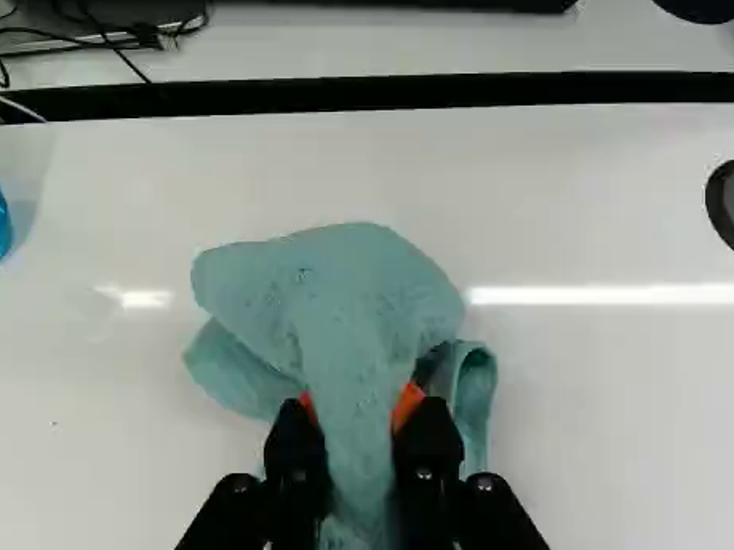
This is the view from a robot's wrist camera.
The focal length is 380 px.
How far away from the viewer does the green towel located at (336, 298) sit? No need to be exact.

It's roughly 123 mm from the lens.

How far away from the viewer does the surface at (2, 7) sit? No need to be exact.

It's roughly 301 mm from the lens.

How far away from the viewer does the surface at (678, 239) sit? No need to be exact.

It's roughly 264 mm from the lens.

How far away from the viewer does the surface at (630, 75) sit? No need to be exact.

It's roughly 312 mm from the lens.

How far away from the viewer does the surface at (90, 163) sit? No need to be exact.

It's roughly 277 mm from the lens.

How far away from the viewer does the surface at (210, 526) sit? No need to be exact.

It's roughly 100 mm from the lens.

